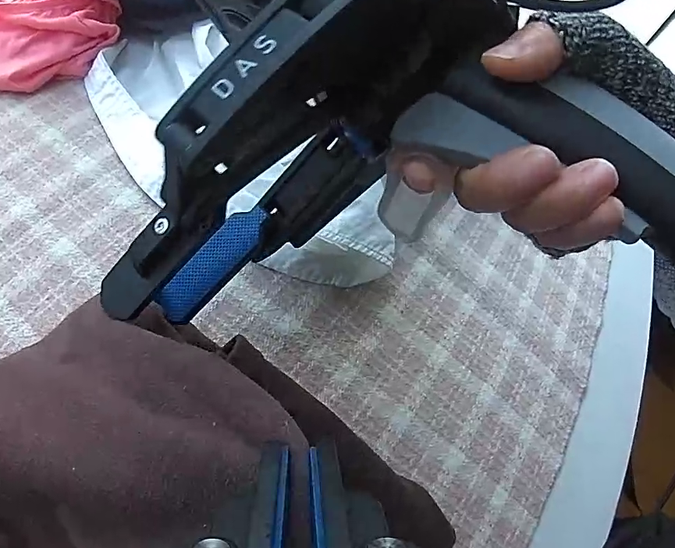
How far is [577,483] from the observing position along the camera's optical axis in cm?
26.8

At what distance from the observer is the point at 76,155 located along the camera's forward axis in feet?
0.809

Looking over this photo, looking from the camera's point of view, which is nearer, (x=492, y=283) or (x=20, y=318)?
(x=20, y=318)

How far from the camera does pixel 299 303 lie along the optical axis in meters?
0.255

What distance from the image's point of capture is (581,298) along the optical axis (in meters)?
0.359

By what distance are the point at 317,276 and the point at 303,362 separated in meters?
0.050

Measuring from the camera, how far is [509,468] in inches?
9.99

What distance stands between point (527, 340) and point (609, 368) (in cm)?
9.5

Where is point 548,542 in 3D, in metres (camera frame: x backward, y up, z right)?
(-0.239, -0.159, 0.134)

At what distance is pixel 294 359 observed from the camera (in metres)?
0.238

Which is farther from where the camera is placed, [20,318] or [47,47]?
[47,47]

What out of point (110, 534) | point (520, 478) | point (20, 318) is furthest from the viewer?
point (520, 478)

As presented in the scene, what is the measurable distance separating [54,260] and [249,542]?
0.189 metres

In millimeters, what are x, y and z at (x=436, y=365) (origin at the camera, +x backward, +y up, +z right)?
(-270, -52, 58)

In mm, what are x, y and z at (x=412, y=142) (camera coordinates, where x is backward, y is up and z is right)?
(-148, 42, 24)

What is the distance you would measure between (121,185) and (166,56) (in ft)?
0.401

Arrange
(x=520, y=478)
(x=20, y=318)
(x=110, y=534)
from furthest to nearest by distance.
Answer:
1. (x=520, y=478)
2. (x=20, y=318)
3. (x=110, y=534)

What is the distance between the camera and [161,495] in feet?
0.464

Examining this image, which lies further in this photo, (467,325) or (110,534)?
(467,325)

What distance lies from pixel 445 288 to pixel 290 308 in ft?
0.352

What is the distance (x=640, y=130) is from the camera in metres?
0.132

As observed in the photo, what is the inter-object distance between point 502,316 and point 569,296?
0.087 metres

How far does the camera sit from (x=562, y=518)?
25.0cm
